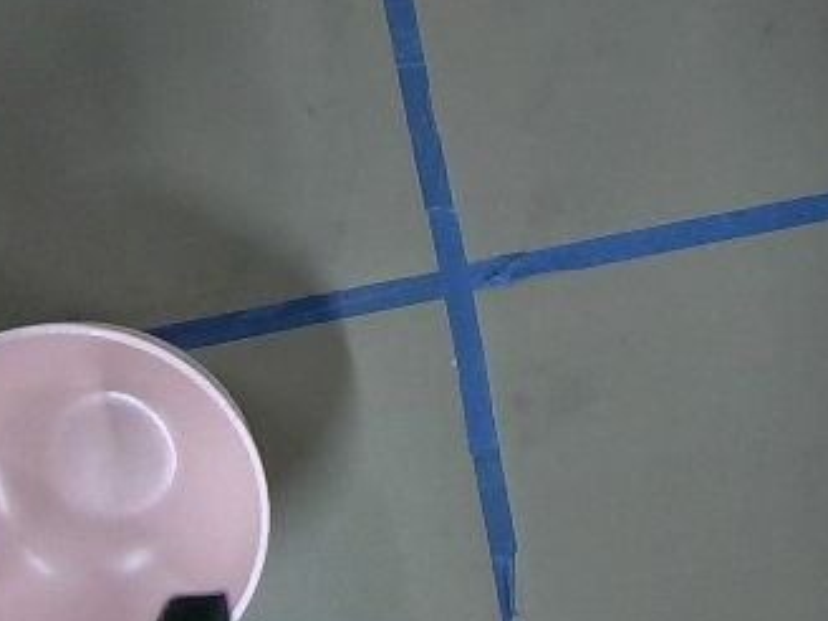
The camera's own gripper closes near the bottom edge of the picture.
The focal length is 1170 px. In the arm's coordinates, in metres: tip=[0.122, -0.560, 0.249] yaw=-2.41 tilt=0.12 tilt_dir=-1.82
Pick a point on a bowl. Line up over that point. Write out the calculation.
Bowl: pixel (66, 478)
Spot straight below the gripper: (467, 333)
Offset right in the picture ~ -0.138 m
Offset up in the picture ~ -0.046 m
Picture right, in the arm's axes = (cos(yaw), sin(yaw)) = (cos(-2.41), sin(-2.41)) = (-0.744, -0.668)
Picture up, in the arm's axes = (-sin(yaw), cos(yaw)) = (0.668, -0.744)
Move = offset right * picture right + offset up * picture up = -0.138 * (-0.744, -0.668) + (-0.046) * (0.668, -0.744) = (0.072, 0.126) m
New position = tip + move = (0.122, -0.560) + (0.072, 0.126) = (0.194, -0.434) m
Length of the move = sqrt(0.072**2 + 0.126**2) = 0.145 m
Lined up already (within 0.02 m)? 0.145 >= 0.02, so no
